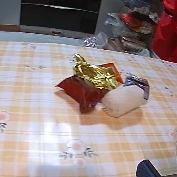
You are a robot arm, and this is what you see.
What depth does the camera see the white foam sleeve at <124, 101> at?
It's 454 millimeters away.

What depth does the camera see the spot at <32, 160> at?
It's 314 millimeters away.

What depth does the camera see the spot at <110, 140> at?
It's 400 millimeters away.

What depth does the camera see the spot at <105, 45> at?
It's 1745 millimeters away.

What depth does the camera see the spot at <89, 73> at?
It's 511 millimeters away.

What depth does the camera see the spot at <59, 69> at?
It's 598 millimeters away.

